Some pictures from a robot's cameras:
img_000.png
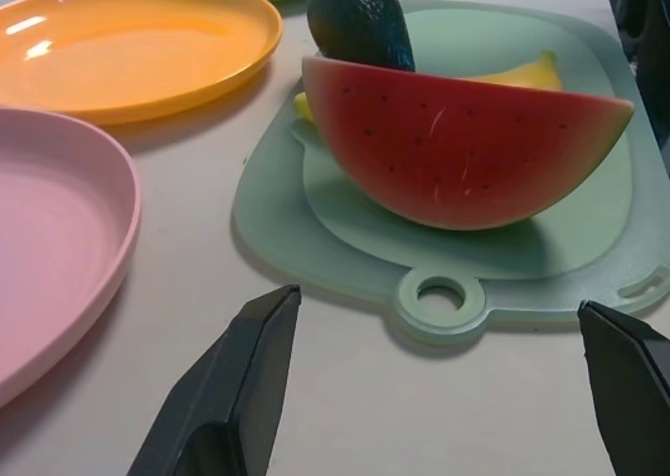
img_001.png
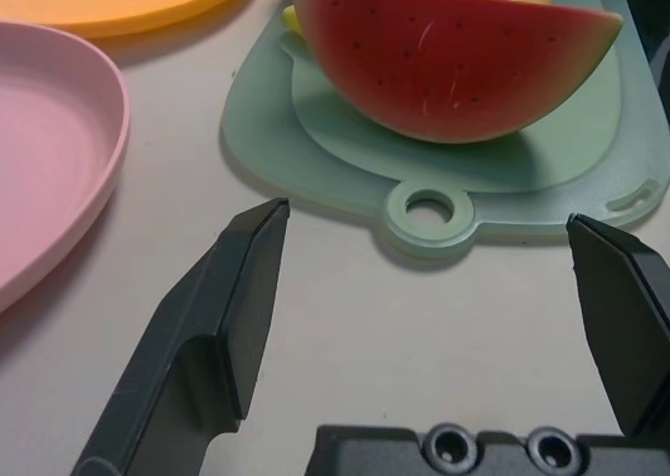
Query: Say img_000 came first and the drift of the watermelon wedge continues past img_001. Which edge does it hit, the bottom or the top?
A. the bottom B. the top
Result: B
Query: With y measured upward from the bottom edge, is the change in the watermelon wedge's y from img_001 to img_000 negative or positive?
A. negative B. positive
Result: A
